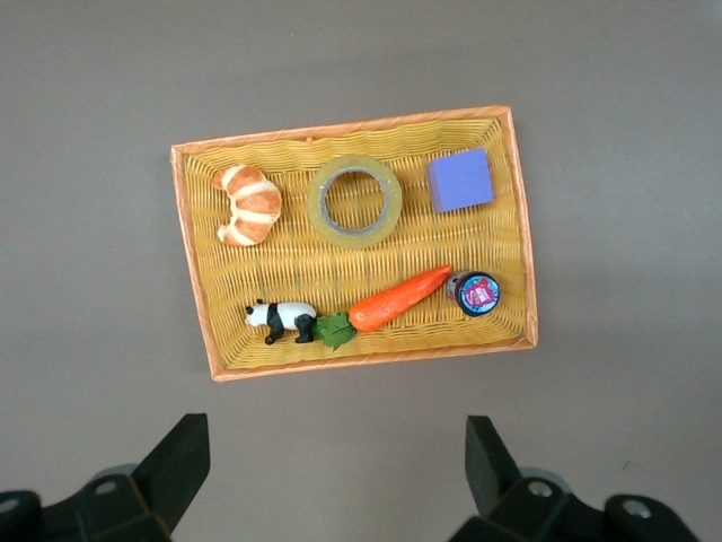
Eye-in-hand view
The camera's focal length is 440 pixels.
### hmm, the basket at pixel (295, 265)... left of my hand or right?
Left.

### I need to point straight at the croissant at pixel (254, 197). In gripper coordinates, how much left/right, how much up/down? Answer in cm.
Left 12.3 cm; up 12.5 cm.

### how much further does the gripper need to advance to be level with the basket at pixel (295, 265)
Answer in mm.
415 mm.

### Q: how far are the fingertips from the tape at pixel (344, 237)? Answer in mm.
388 mm.

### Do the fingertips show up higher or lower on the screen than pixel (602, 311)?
Lower.

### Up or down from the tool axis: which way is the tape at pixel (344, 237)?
Up.

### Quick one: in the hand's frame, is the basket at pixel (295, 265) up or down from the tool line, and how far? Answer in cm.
Up 3.9 cm.

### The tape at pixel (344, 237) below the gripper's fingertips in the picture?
No.

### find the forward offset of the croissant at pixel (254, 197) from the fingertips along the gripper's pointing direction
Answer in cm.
37.4 cm.

